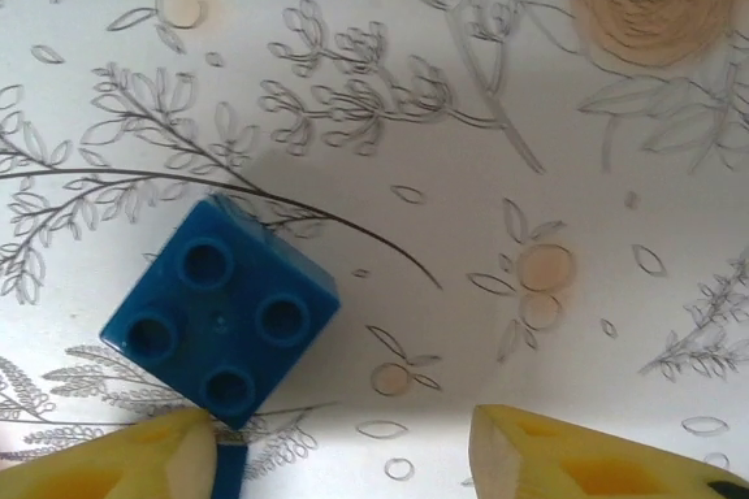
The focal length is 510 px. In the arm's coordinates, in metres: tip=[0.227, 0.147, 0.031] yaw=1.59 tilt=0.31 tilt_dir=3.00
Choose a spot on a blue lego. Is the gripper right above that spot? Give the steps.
Blue lego: at (226, 308)
Going straight down, the gripper lands at: (337, 384)
Error right in the picture ≈ -0.020 m
Error up in the picture ≈ 0.024 m
Picture right, in the arm's axes = (cos(yaw), sin(yaw)) = (cos(1.59), sin(1.59)) = (-0.019, 1.000)
Picture up, in the arm's axes = (-sin(yaw), cos(yaw)) = (-1.000, -0.019)
Move = error right * picture right + error up * picture up = -0.020 * (-0.019, 1.000) + 0.024 * (-1.000, -0.019) = (-0.024, -0.020) m
New position = tip + move = (0.227, 0.147) + (-0.024, -0.020) = (0.203, 0.127) m
Distance to move = sqrt((-0.024)^2 + (-0.020)^2) = 0.031 m
Lined up (within 0.02 m)? 0.031 >= 0.02, so no
